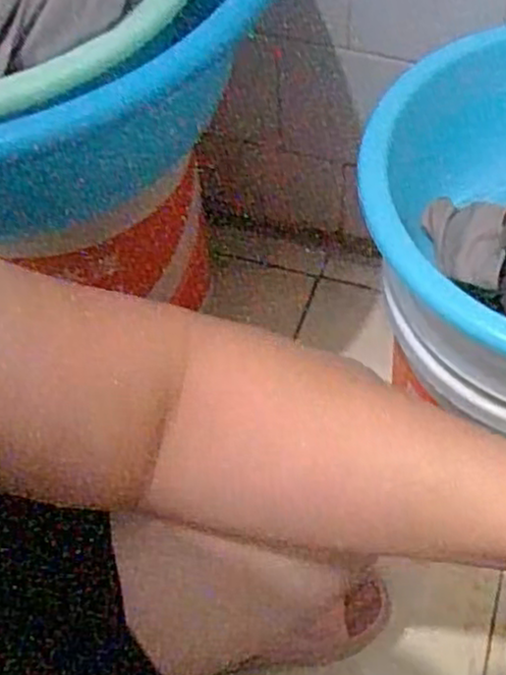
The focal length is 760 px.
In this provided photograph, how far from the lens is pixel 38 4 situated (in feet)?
1.565

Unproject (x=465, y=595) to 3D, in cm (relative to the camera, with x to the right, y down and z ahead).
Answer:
(22.1, 26.9, 75.9)

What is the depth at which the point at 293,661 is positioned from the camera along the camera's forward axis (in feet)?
2.412

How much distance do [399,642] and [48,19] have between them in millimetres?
615

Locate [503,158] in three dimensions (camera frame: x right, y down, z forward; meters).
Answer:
(0.213, -0.151, 0.618)

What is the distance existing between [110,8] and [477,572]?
61.4cm

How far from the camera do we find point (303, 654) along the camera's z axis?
0.730m

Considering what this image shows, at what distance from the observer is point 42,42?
475 millimetres

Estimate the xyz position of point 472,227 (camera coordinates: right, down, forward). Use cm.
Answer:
(17.0, -8.5, 56.5)

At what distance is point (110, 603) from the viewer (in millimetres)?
406

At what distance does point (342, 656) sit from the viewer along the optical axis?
2.392ft

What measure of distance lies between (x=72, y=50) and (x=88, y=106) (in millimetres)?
33

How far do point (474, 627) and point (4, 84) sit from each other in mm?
640

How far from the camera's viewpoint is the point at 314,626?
72.1 cm

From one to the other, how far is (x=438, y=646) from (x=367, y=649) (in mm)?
70

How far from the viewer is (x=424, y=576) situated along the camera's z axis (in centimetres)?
77.8

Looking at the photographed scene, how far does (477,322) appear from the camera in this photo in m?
0.444
